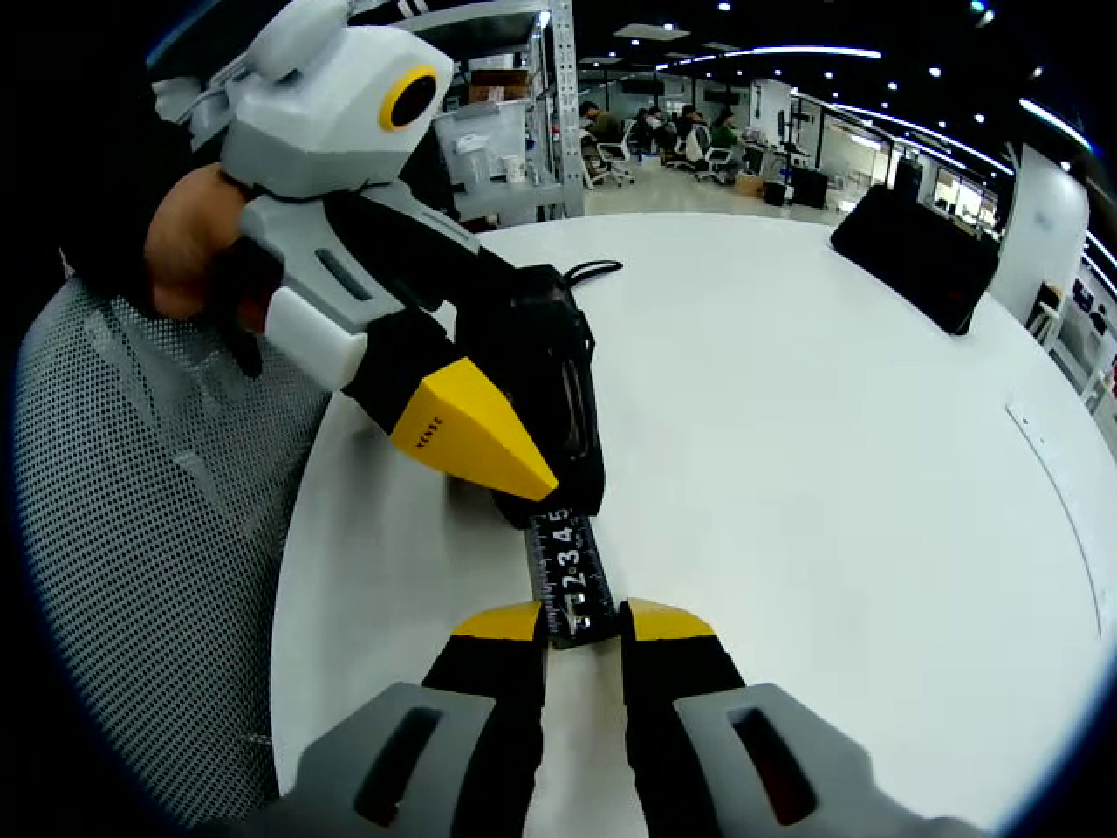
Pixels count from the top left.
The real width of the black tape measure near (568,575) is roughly 2.3 centimeters.
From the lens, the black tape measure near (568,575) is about 11.8 centimeters away.
